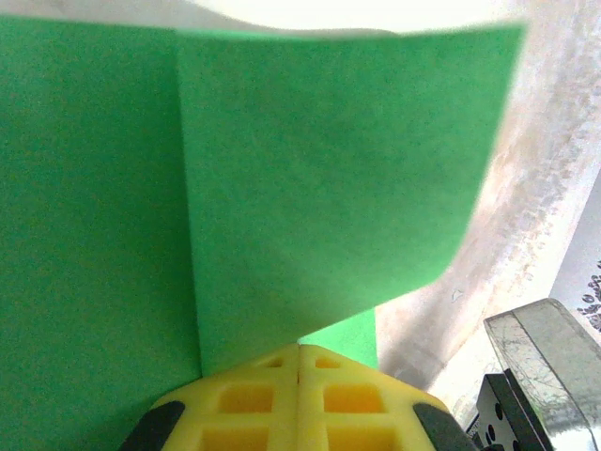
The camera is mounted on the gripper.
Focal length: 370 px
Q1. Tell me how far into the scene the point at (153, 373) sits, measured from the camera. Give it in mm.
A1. Around 64mm.

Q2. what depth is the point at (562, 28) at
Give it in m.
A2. Around 0.163m.

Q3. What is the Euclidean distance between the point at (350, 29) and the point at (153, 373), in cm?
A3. Around 7.3cm.

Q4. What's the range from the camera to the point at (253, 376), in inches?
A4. Around 2.9in.

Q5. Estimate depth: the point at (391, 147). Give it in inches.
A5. Around 3.6in.

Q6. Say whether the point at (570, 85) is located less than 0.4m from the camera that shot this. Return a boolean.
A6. True

